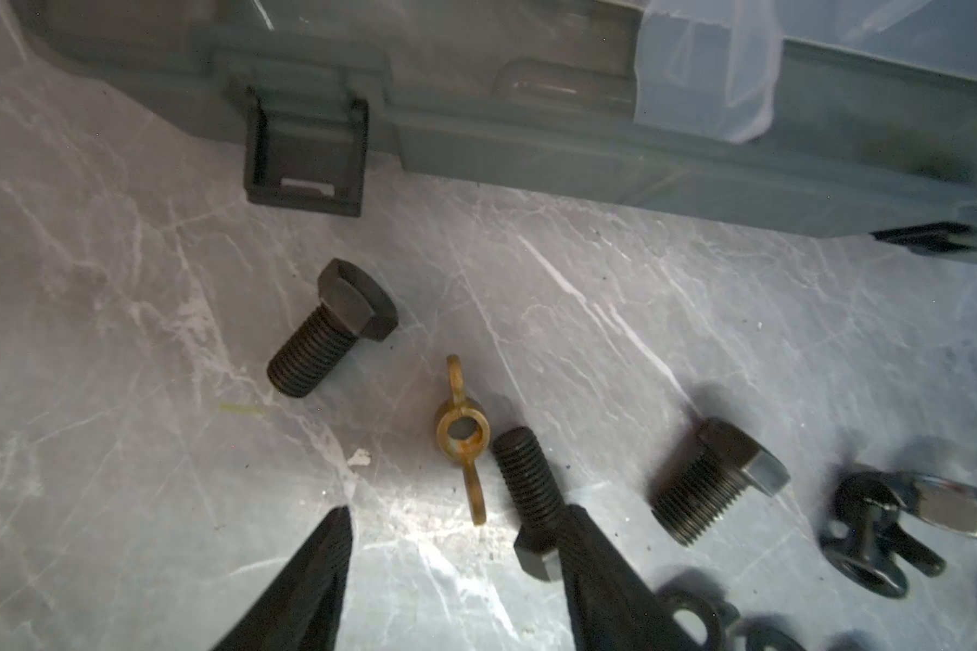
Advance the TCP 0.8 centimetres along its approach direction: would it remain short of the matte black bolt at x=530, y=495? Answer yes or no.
Yes

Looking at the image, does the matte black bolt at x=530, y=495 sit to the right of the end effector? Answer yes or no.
Yes

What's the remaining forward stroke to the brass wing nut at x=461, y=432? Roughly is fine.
Around 4 centimetres to go.

